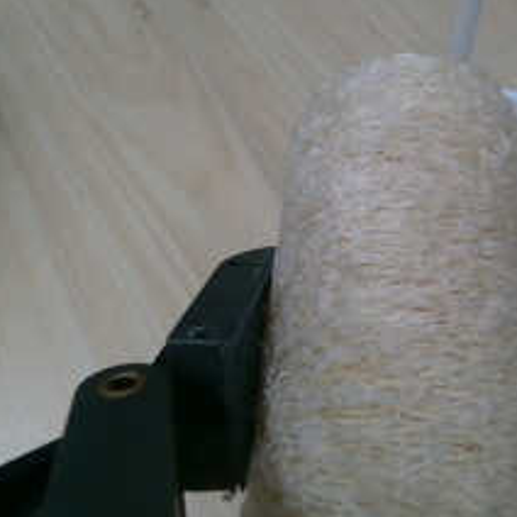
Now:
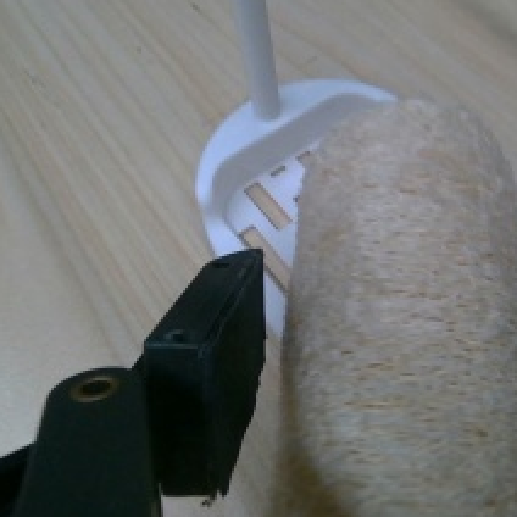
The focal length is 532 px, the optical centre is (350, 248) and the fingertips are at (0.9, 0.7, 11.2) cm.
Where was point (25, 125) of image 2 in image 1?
[250, 106]
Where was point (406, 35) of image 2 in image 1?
out of view
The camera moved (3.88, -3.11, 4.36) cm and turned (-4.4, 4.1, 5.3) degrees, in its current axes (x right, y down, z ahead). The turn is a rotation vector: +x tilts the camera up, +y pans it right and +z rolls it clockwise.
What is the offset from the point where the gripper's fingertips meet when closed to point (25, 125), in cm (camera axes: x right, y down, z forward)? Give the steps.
In image 1: (250, 106)
Lens distortion: small
Corrected for the turn = (250, 106) rotated by (4.4, -4.1, -5.3) degrees = (192, 71)
Shift in x = 192 − 25 = 167 px
Pixels from centre = 192 − 350 = -158 px
Depth = (focal length × move right − pixels from centre × move ahead) / shift = (532 × 3.88 − (-158) × 4.36) / 167 = (2064.16 − (-688.88)) / 167 = 2753.04 / 167 = 16.5 cm
Right of the camera = (x − centre x) × depth / focal length = (25 − 350) × 16.5 / 532 = -10.1 cm
Down from the camera = (y − centre y) × depth / focal length = (125 − 248) × 16.5 / 532 = -3.8 cm
Offset = (right, down, depth) − fingertips = (-10.1, -3.8, 16.5) − (0.9, 0.7, 11.2) = (-11.0, -4.5, 5.3) cm
Between the fingers? no
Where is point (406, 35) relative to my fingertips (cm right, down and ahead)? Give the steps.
In image 1: out of view, so can't triangulate
Depth ≈ 18.4 cm
Right of the camera = (x − centre x) × depth / focal length = (406 − 350) × 18.4 / 532 = 1.9 cm
Down from the camera = (y − centre y) × depth / focal length = (35 − 248) × 18.4 / 532 = -7.4 cm
Offset = (right, down, depth) − fingertips = (1.9, -7.4, 18.4) − (0.9, 0.7, 11.2) = (1.0, -8.1, 7.2) cm
Between the fingers? no
